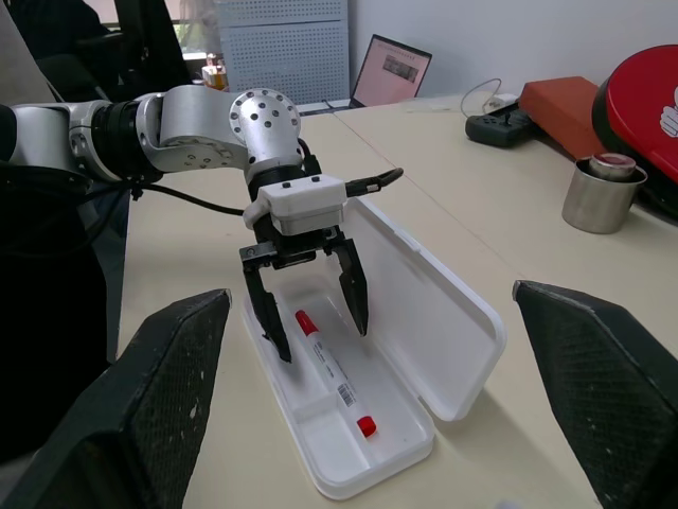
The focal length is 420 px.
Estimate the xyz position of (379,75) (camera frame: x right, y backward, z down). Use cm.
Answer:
(14.2, -126.0, -54.6)

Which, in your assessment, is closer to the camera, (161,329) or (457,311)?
(161,329)

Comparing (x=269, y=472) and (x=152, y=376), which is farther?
(x=269, y=472)

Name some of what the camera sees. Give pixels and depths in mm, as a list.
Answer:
- red marker [333,376]: 312 mm

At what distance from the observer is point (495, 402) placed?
12.06 inches

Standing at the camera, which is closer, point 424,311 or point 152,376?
point 152,376

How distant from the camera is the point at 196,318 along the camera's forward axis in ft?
0.27

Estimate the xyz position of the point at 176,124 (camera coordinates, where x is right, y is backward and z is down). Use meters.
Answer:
(-0.111, -0.295, -0.093)

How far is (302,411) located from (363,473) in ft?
0.20

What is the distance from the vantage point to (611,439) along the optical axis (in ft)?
0.22

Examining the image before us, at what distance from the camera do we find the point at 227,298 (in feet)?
0.34

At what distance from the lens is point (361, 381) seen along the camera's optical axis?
1.051 ft

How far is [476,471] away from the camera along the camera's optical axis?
267 mm

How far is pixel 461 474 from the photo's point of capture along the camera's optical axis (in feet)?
0.87

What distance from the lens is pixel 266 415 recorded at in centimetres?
29.8

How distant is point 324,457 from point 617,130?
520 millimetres

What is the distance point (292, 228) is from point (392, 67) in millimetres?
1098
